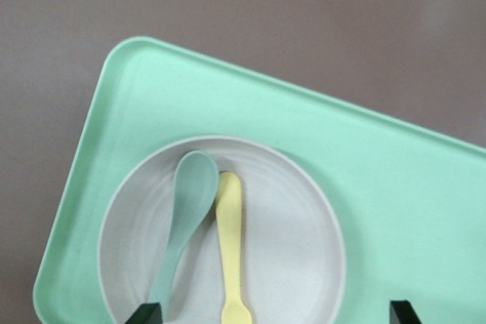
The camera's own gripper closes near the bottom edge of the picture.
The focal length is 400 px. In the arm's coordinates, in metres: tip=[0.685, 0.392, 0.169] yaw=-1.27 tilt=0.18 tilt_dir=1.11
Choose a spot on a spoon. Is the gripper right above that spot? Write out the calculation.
Spoon: at (196, 173)
Going straight down, the gripper lands at: (313, 241)
Offset right in the image ≈ -0.090 m
Offset up in the image ≈ 0.055 m
Image right, in the arm's axes = (cos(yaw), sin(yaw)) = (cos(-1.27), sin(-1.27)) = (0.296, -0.955)
Image up, in the arm's axes = (-sin(yaw), cos(yaw)) = (0.955, 0.296)
Move = offset right × image right + offset up × image up = -0.090 × (0.296, -0.955) + 0.055 × (0.955, 0.296) = (0.026, 0.102) m
Goal = tip + move = (0.685, 0.392) + (0.026, 0.102) = (0.711, 0.494) m
Distance to move = √(0.026² + 0.102²) = 0.105 m
Lined up (within 0.02 m)? 0.105 ≥ 0.02, so no
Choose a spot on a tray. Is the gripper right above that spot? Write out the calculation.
Tray: at (447, 219)
Going straight down, the gripper lands at: (313, 241)
Offset right in the image ≈ 0.107 m
Offset up in the image ≈ 0.016 m
Image right, in the arm's axes = (cos(yaw), sin(yaw)) = (cos(-1.27), sin(-1.27)) = (0.296, -0.955)
Image up, in the arm's axes = (-sin(yaw), cos(yaw)) = (0.955, 0.296)
Move = offset right × image right + offset up × image up = 0.107 × (0.296, -0.955) + 0.016 × (0.955, 0.296) = (0.047, -0.097) m
Goal = tip + move = (0.685, 0.392) + (0.047, -0.097) = (0.732, 0.295) m
Distance to move = √(0.047² + (-0.097)²) = 0.108 m
Lined up (within 0.02 m)? 0.108 ≥ 0.02, so no
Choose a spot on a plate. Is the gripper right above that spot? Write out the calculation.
Plate: at (292, 256)
Going straight down, the gripper lands at: (313, 241)
Offset right in the image ≈ -0.017 m
Offset up in the image ≈ -0.014 m
Image right, in the arm's axes = (cos(yaw), sin(yaw)) = (cos(-1.27), sin(-1.27)) = (0.296, -0.955)
Image up, in the arm's axes = (-sin(yaw), cos(yaw)) = (0.955, 0.296)
Move = offset right × image right + offset up × image up = -0.017 × (0.296, -0.955) + (-0.014) × (0.955, 0.296) = (-0.018, 0.012) m
Goal = tip + move = (0.685, 0.392) + (-0.018, 0.012) = (0.667, 0.404) m
Distance to move = √((-0.018)² + 0.012²) = 0.022 m
Lined up (within 0.02 m)? 0.022 ≥ 0.02, so no
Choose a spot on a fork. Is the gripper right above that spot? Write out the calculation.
Fork: at (235, 317)
Going straight down, the gripper lands at: (313, 241)
Offset right in the image ≈ -0.063 m
Offset up in the image ≈ -0.062 m
Image right, in the arm's axes = (cos(yaw), sin(yaw)) = (cos(-1.27), sin(-1.27)) = (0.296, -0.955)
Image up, in the arm's axes = (-sin(yaw), cos(yaw)) = (0.955, 0.296)
Move = offset right × image right + offset up × image up = -0.063 × (0.296, -0.955) + (-0.062) × (0.955, 0.296) = (-0.078, 0.042) m
Goal = tip + move = (0.685, 0.392) + (-0.078, 0.042) = (0.607, 0.434) m
Distance to move = √((-0.078)² + 0.042²) = 0.089 m
Lined up (within 0.02 m)? 0.089 ≥ 0.02, so no
